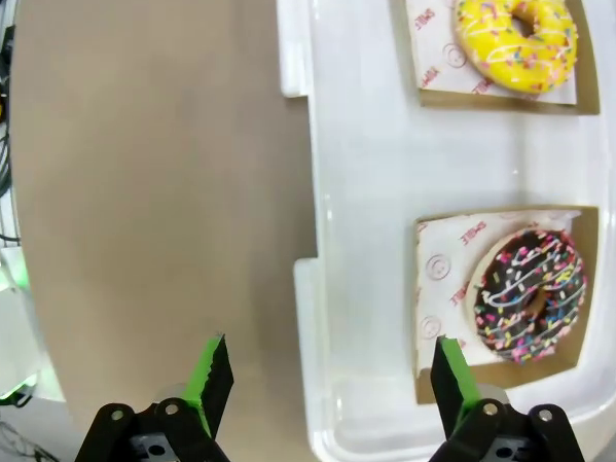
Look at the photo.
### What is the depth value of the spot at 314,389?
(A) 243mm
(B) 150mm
A

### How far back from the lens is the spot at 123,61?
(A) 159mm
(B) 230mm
B

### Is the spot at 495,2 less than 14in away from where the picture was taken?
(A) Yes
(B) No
A

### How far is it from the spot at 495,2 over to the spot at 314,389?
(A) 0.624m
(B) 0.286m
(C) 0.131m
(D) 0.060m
B

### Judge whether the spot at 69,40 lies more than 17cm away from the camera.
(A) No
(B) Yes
B

